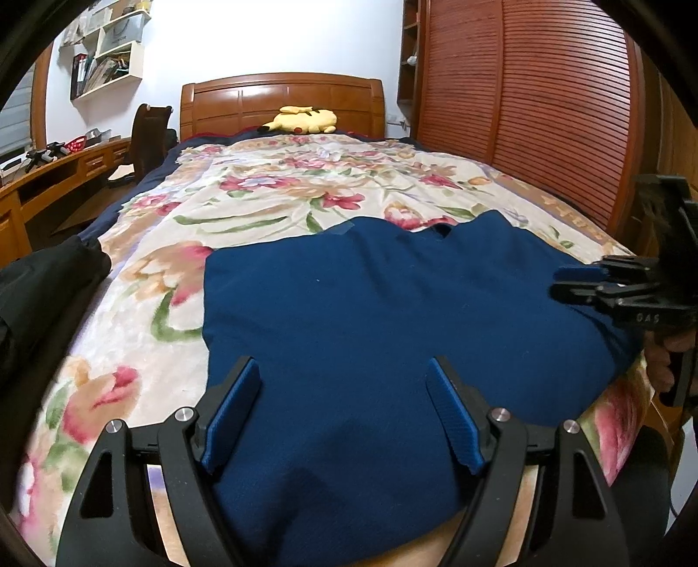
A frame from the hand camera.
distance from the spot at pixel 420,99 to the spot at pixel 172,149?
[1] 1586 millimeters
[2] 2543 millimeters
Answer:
[1] 1586 millimeters
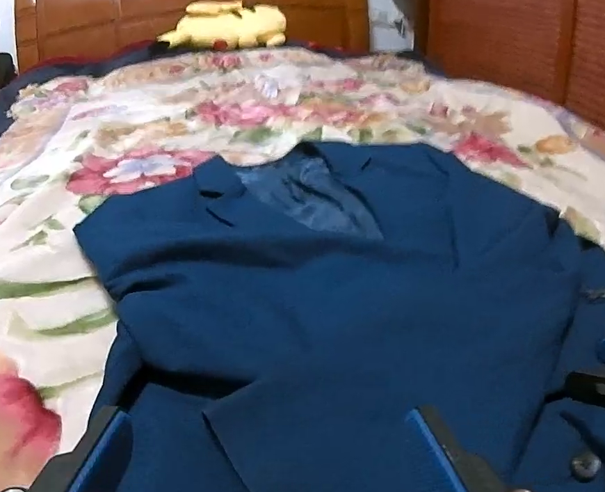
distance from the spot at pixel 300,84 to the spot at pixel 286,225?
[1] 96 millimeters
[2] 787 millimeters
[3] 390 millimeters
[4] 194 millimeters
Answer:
[2] 787 millimeters
